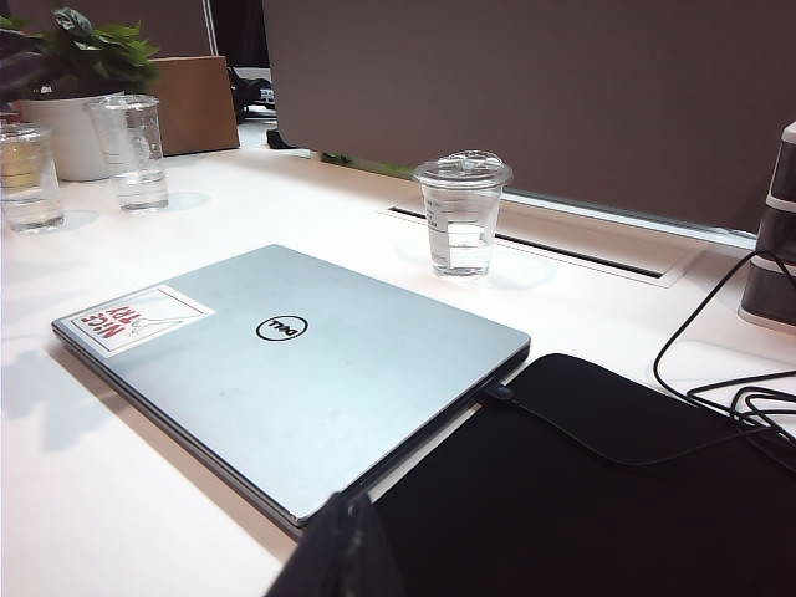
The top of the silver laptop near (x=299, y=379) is 2.0 cm above the work surface.
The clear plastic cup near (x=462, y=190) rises 10.9 cm from the work surface.
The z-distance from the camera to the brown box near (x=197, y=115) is 111.3 cm.
